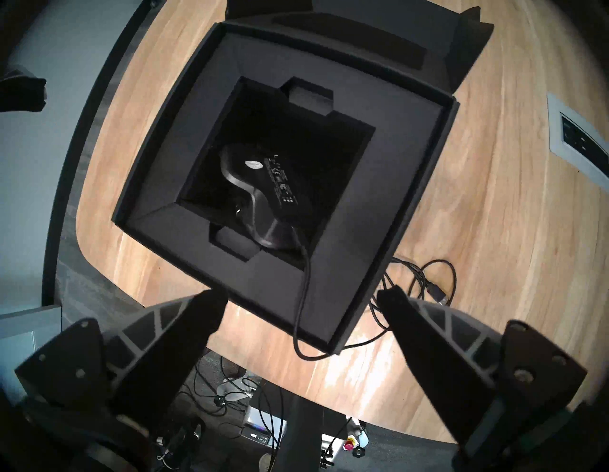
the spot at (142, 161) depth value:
18.8 cm.
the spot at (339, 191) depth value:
17.9 cm.
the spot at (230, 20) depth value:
18.6 cm.
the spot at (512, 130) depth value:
28.7 cm.
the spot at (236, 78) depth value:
18.7 cm.
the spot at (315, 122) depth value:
20.3 cm.
